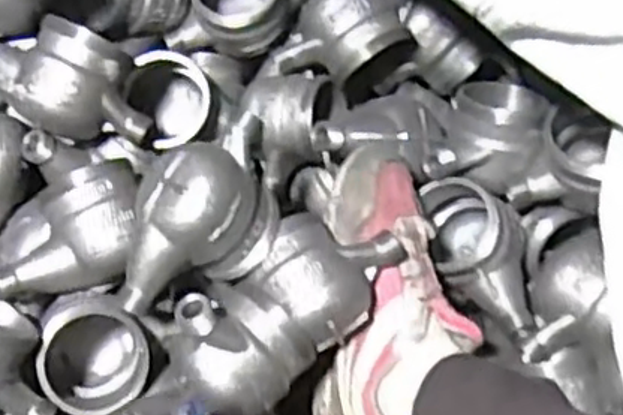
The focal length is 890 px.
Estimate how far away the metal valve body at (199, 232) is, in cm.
62.7
